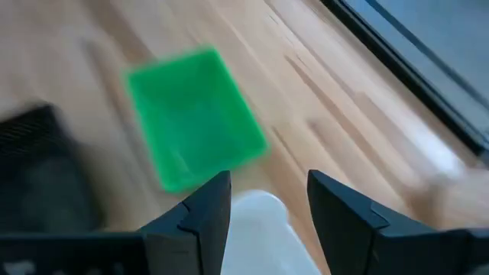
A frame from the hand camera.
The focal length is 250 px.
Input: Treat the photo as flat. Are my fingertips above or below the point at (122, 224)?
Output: above
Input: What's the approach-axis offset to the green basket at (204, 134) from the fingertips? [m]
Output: 0.216 meters
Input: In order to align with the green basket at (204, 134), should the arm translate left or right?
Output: left
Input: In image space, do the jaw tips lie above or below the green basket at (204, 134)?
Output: below
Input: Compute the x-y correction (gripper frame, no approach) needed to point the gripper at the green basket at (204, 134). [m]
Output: left by 0.070 meters / down by 0.056 meters
